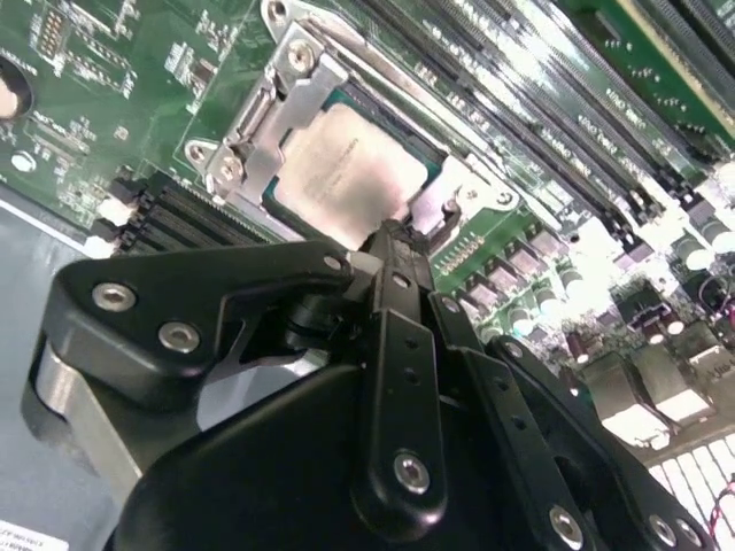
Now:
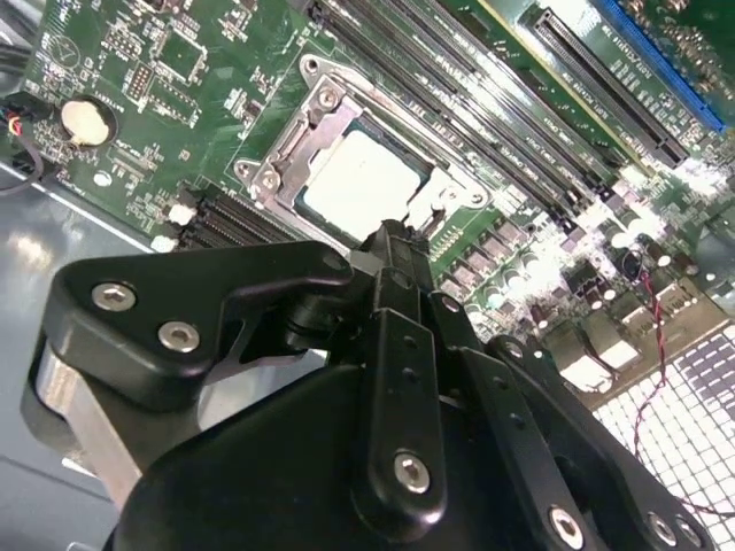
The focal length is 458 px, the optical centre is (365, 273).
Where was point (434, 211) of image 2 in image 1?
[446, 214]
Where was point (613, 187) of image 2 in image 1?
[699, 189]
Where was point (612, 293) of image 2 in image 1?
[679, 325]
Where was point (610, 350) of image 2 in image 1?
[671, 400]
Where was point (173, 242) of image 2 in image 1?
[112, 245]
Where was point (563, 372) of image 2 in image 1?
[606, 419]
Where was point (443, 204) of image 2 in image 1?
[459, 205]
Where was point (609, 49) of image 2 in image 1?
out of view
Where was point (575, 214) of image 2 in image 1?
[640, 223]
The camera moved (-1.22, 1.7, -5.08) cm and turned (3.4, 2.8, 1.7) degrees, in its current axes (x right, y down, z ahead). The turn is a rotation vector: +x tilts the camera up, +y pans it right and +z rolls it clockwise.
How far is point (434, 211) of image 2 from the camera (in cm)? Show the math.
In image 1: (446, 214)
Lens distortion: small
Without the rotation = (446, 214) rotated by (-3.4, -2.8, -1.7) degrees = (421, 240)
Disparity in y = 240 - 211 = 29 px
Pixels from centre = 240 - 273 = -33 px
Depth = (focal length * move down - pixels from centre * move ahead) / disparity = (458 * 1.7 - (-33) * (-5.08)) / 29 = (778.6 - 167.64) / 29 = 610.96 / 29 = 21.1 cm
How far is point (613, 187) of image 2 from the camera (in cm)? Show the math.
In image 1: (699, 189)
Lens distortion: small
Without the rotation = (699, 189) rotated by (-3.4, -2.8, -1.7) degrees = (661, 210)
Disparity in x = 661 - 613 = 48 px
Pixels from centre = 661 - 365 = 296 px
Depth = (focal length * move right - pixels from centre * move ahead) / disparity = (458 * (-1.22) - 296 * (-5.08)) / 48 = (-558.76 - (-1503.68)) / 48 = 944.92 / 48 = 19.7 cm
